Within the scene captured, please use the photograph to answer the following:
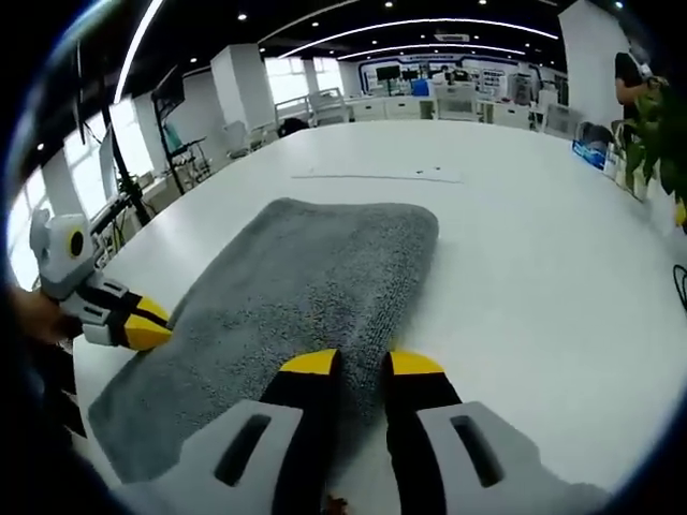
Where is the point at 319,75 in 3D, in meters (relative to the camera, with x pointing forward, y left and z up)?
(4.976, 1.028, 4.962)

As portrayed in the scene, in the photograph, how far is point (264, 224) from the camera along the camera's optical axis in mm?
224

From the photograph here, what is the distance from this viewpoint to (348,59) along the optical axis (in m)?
5.23

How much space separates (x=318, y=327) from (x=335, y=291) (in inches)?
1.04

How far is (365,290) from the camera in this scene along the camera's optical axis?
0.13 m

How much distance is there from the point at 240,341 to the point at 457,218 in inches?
8.77

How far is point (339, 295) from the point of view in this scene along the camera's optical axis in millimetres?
136

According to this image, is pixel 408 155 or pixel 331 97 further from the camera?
pixel 331 97

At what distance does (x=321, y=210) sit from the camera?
0.22 m

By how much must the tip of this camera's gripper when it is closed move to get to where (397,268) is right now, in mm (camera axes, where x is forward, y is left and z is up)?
(14, -15, 44)

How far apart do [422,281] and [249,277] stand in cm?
13.4

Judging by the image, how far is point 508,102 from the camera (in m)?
1.63

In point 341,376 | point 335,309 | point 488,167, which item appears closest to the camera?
point 341,376

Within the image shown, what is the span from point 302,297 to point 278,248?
2.70 inches

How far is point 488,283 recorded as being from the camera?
149 mm

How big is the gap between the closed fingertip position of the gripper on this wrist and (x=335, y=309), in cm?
3.1

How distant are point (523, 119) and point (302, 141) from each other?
2308mm

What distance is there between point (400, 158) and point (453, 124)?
1.347 ft

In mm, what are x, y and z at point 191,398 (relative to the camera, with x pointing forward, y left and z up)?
(97, 110, -100)

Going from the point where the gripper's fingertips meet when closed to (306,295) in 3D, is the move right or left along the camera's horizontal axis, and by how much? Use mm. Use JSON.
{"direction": "left", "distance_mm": 43}

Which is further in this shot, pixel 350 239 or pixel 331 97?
pixel 331 97

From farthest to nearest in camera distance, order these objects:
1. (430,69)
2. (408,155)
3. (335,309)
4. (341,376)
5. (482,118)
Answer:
(430,69)
(482,118)
(408,155)
(335,309)
(341,376)

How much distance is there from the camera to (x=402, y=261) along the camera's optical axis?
0.478 feet

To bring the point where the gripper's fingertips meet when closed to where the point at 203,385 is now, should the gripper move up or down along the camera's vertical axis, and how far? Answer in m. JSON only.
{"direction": "down", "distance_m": 0.034}

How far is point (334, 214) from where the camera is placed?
8.30 inches

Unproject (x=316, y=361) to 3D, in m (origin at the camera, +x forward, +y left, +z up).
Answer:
(0.093, 0.018, -0.050)

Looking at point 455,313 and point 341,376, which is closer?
point 341,376
